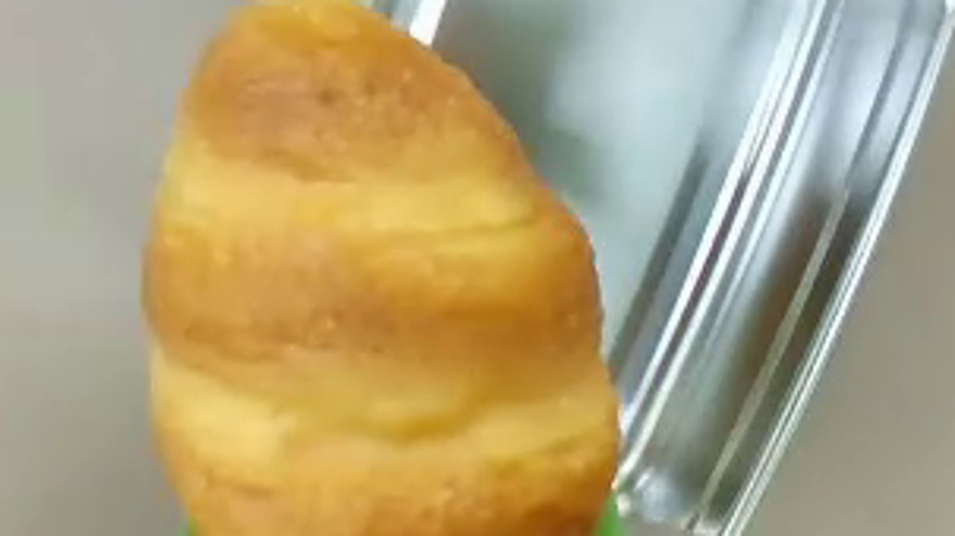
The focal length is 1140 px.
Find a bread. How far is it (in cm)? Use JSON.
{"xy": [386, 414], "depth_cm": 10.0}
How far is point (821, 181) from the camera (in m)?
0.244
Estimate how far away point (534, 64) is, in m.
0.271
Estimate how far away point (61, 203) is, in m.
0.282
